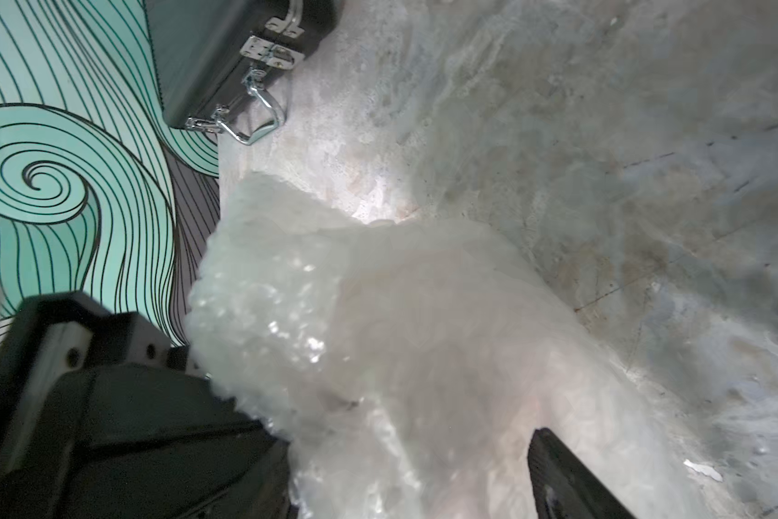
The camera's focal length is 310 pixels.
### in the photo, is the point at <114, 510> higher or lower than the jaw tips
lower

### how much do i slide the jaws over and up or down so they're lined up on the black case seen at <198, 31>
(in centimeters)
left 17.9 cm; up 14.0 cm

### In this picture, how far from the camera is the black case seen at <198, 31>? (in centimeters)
~25.4 cm

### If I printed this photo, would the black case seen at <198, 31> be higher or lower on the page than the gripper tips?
higher

